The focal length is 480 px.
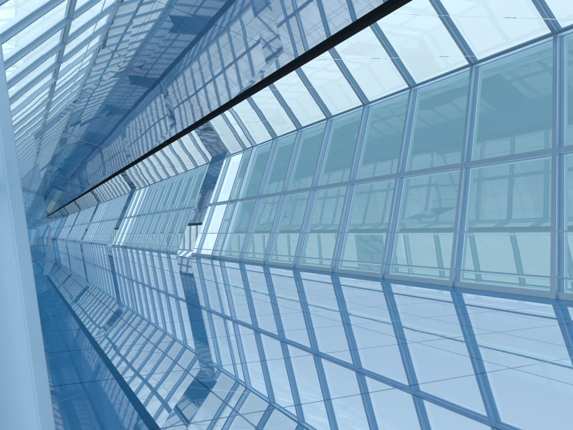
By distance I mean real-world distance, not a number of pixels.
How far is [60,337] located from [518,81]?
56.3 meters

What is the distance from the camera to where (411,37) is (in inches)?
280

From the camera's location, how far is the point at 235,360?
399cm

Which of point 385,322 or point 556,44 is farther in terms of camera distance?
point 556,44

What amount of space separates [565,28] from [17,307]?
9798 mm

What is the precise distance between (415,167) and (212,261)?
108ft

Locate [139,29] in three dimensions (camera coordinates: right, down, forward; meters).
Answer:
(-2.40, -2.90, 7.35)

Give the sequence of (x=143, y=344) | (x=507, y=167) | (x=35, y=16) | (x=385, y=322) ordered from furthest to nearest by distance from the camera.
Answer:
(x=507, y=167) > (x=35, y=16) > (x=385, y=322) > (x=143, y=344)

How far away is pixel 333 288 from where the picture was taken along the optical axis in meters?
9.08

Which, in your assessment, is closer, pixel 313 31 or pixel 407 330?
pixel 407 330

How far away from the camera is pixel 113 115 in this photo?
12926mm

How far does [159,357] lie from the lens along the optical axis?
4.06 metres

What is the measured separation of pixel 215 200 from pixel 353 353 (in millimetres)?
16818

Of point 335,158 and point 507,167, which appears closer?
point 335,158

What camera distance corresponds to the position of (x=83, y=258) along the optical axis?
1947cm

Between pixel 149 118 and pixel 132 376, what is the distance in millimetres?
10007

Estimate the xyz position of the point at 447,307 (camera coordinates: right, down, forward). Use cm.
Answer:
(206, 111, 681)

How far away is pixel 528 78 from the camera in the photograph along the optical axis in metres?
51.6

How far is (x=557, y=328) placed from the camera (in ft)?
17.4

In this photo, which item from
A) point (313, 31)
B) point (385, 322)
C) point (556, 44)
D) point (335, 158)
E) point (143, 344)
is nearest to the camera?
point (143, 344)

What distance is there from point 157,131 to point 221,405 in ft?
38.7

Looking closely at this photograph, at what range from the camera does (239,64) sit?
8032 mm

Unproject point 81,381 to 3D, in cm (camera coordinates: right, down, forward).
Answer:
(-127, 98, 344)
